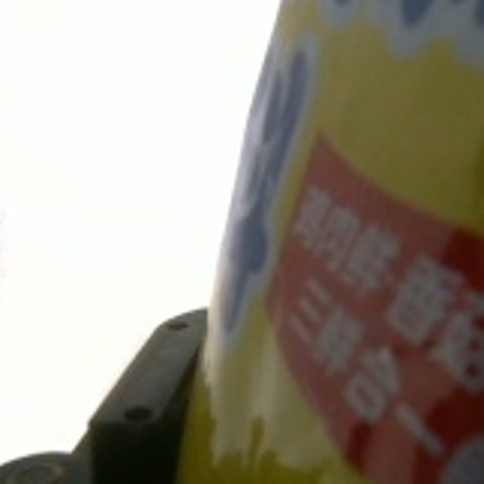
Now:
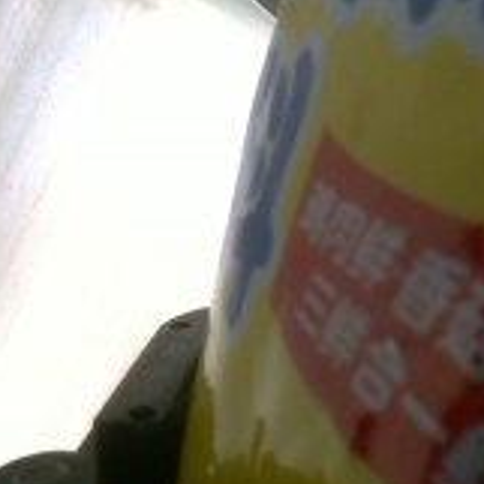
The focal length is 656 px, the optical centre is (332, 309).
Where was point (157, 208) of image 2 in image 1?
[164, 162]
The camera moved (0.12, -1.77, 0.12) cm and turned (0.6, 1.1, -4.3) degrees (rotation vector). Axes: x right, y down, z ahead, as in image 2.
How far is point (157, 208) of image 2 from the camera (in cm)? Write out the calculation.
Same point in image 1: (164, 162)
Lens distortion: small
Without the rotation = (164, 162) rotated by (-0.6, -1.1, 4.3) degrees = (162, 156)
Parallax in y = 156 − 208 = -52 px
Pixels from centre = 156 − 309 = -153 px
Depth = (focal length × move down − pixels from centre × move ahead) ÷ parallax = (656 × (-1.77) − (-153) × 0.12) ÷ (-52) = (-1161.12 − (-18.36)) ÷ (-52) = -1142.76 ÷ (-52) = 22.0 cm
